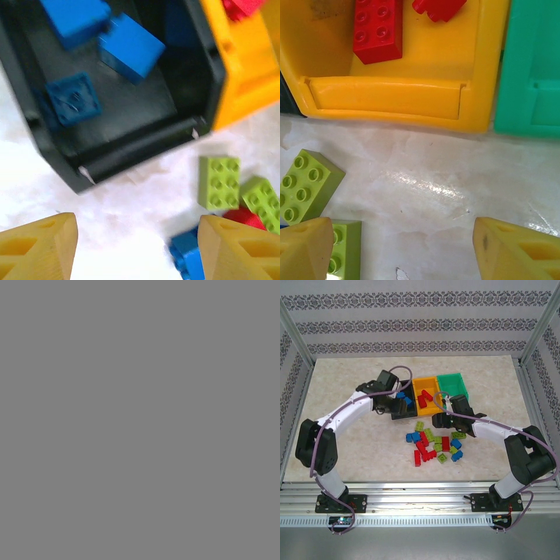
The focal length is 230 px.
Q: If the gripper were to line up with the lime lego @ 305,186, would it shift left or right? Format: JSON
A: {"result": "left"}
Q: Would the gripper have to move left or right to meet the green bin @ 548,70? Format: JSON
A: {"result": "right"}
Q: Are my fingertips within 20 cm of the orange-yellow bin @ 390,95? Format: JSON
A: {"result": true}
